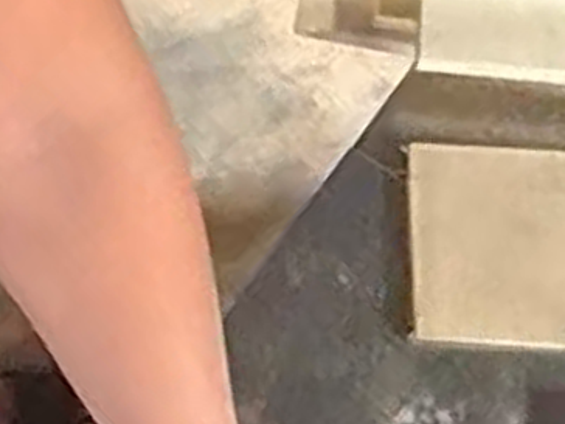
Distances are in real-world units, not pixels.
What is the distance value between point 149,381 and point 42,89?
131 millimetres

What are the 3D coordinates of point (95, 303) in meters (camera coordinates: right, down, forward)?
(-0.070, 0.034, 0.421)

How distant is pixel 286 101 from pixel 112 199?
1071mm

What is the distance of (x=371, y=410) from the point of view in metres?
0.63

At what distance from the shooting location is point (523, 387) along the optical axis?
2.068 ft

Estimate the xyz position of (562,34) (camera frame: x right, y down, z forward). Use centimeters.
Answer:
(15.9, -10.2, 65.8)

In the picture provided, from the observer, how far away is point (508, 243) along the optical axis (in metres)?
0.65

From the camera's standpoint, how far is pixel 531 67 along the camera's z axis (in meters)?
0.65

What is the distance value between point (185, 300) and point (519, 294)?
0.27m

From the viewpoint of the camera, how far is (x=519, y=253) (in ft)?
2.13

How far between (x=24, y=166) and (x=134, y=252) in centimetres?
5.4

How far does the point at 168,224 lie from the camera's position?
0.41 metres

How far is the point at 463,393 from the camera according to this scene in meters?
0.63

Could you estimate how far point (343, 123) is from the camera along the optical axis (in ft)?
4.72

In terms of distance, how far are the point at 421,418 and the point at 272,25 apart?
3.082 feet

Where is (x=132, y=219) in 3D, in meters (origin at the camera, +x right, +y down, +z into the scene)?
(-0.054, 0.003, 0.406)

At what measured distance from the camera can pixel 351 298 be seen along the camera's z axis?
25.42 inches

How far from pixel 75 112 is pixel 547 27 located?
0.36 m
